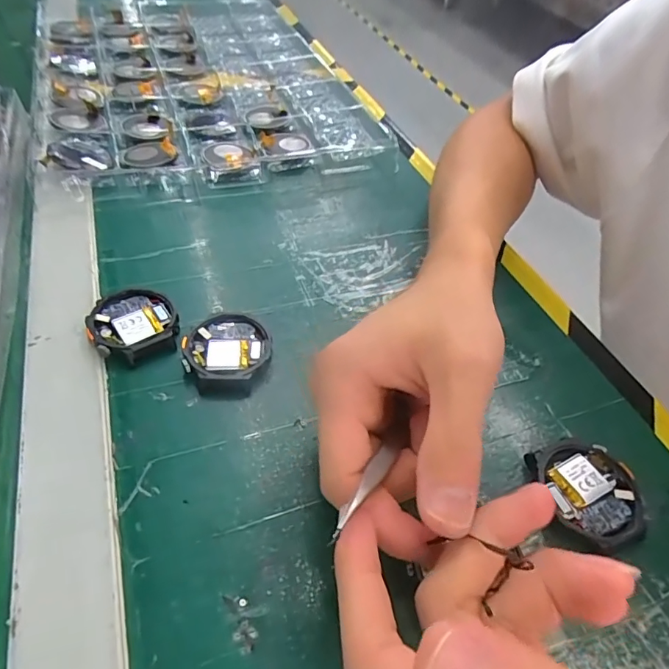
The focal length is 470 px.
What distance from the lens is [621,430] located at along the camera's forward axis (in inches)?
10.56

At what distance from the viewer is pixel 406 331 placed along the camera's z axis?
19.3 cm

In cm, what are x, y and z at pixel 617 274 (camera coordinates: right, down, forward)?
(19.3, -4.1, 32.3)

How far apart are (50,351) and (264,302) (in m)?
0.126

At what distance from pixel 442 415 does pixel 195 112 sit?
0.441 meters

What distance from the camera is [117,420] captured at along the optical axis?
9.48 inches

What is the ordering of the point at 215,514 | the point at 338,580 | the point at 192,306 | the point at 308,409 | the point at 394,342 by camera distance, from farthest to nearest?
1. the point at 192,306
2. the point at 308,409
3. the point at 215,514
4. the point at 394,342
5. the point at 338,580

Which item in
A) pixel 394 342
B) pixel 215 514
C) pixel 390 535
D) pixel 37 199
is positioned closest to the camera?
pixel 390 535

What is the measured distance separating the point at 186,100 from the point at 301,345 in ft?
1.116

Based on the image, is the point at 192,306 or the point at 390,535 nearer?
the point at 390,535

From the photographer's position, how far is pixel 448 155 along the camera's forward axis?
13.94 inches

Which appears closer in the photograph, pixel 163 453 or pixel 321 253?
pixel 163 453

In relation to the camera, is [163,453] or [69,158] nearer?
[163,453]

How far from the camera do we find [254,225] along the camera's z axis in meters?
0.360

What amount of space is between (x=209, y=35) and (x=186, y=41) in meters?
0.049

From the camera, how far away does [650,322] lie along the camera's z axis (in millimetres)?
312

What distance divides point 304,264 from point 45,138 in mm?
253

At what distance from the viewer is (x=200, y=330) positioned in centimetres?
27.4

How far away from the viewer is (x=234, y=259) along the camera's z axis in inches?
13.08

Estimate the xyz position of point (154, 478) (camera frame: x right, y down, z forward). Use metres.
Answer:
(-0.085, 0.068, 0.223)

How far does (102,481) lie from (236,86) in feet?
1.483

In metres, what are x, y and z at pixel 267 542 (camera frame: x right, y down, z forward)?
(-0.030, 0.092, 0.209)

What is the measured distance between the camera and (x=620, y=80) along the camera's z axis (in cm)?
28.4
